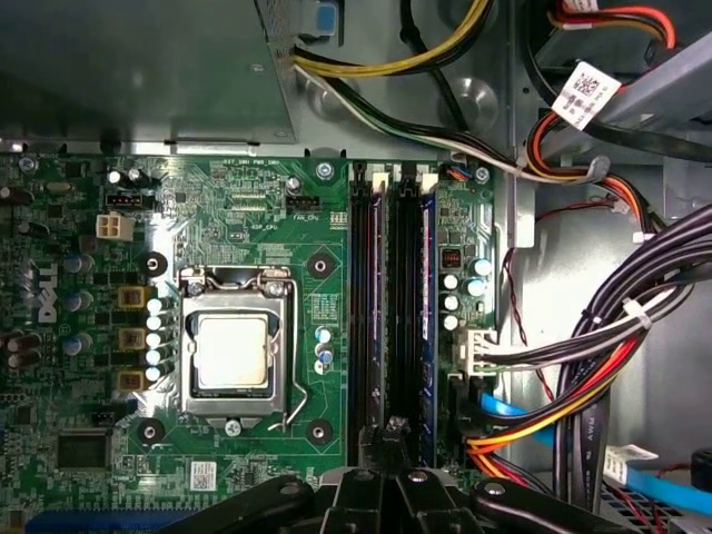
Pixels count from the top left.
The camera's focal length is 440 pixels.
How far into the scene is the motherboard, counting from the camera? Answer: It's roughly 7.6 inches from the lens.
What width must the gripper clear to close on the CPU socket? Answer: 1.9 inches or so.
